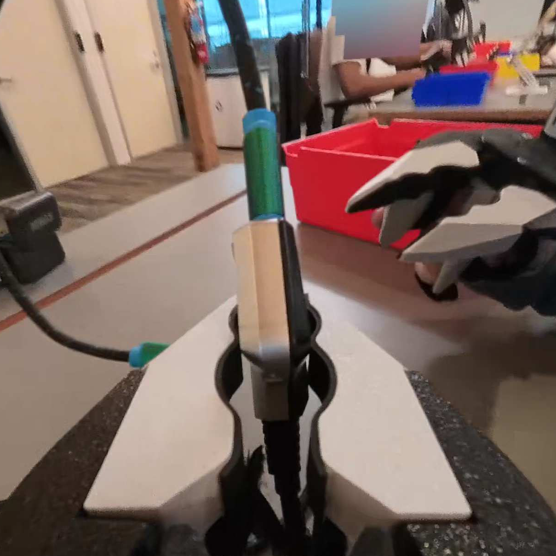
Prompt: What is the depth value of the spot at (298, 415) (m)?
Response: 0.107 metres.

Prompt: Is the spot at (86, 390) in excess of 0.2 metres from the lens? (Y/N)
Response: Y

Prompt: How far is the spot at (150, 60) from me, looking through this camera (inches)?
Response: 187.8 inches or so.

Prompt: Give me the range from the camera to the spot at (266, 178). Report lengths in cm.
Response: It's 11.4 centimetres away.

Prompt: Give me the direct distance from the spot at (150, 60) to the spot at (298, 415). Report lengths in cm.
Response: roughly 551.4 centimetres

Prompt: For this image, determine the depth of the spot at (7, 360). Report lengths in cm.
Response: About 32.1 centimetres.

